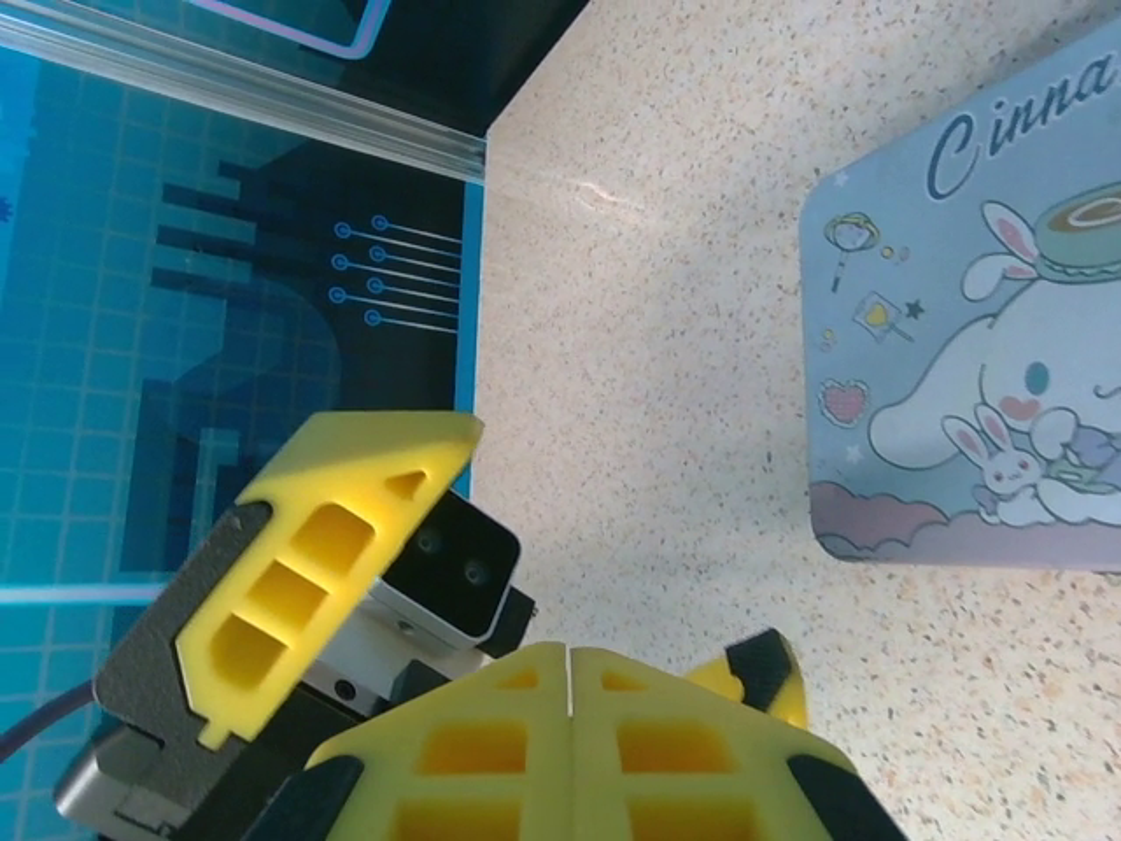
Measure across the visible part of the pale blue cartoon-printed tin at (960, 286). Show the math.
True span ≈ 12.6 cm
Opposite edges: (960, 109), (960, 563)
Span in pixels = 563 − 109 = 454 px
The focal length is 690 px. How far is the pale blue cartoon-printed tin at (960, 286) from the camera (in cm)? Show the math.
Distance from the camera = focal length × true span ÷ span in pixels = 690 × 12.6 ÷ 454 = 19.1 cm
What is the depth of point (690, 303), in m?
0.410
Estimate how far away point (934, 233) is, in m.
0.195
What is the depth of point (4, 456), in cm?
56.9
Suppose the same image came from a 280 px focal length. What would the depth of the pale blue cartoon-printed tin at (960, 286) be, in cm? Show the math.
Distance from the camera = focal length × true span ÷ span in pixels = 280 × 12.6 ÷ 454 = 7.8 cm
